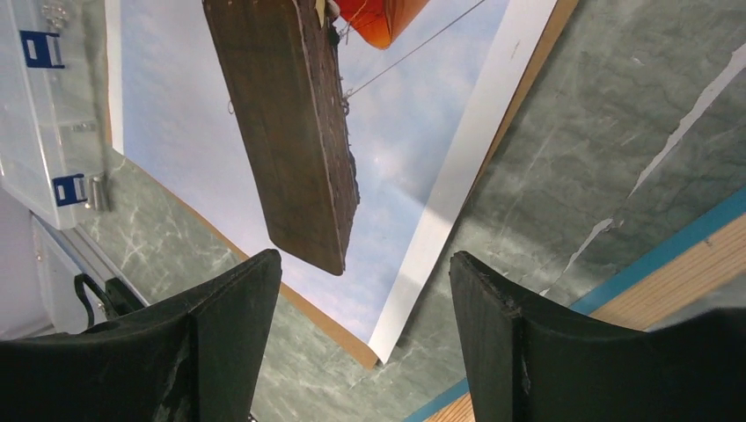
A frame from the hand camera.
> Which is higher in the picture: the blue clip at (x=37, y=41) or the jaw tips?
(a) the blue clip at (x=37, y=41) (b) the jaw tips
(a) the blue clip at (x=37, y=41)
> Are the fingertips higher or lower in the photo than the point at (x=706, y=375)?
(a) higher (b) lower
(a) higher
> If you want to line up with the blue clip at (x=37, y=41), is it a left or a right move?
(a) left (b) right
(a) left
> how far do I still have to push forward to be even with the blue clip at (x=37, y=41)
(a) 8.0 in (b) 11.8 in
(a) 8.0 in
